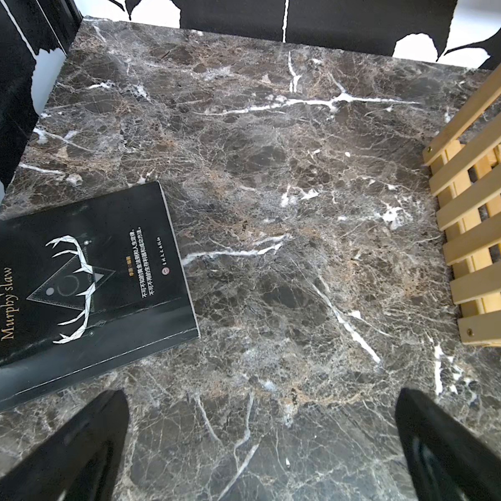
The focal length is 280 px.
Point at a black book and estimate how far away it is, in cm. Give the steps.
Pixel: (48, 296)
Opposite edges: (6, 221), (52, 391)
Span in the image = √((52 - 6)² + (391 - 221)²) = 176 px
Real span ≈ 14.7 cm
Depth = focal length × real span / span in the image = 280 × 14.7 / 176 = 23.4 cm
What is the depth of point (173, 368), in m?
0.23
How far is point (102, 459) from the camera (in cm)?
8.1
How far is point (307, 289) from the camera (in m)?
0.27
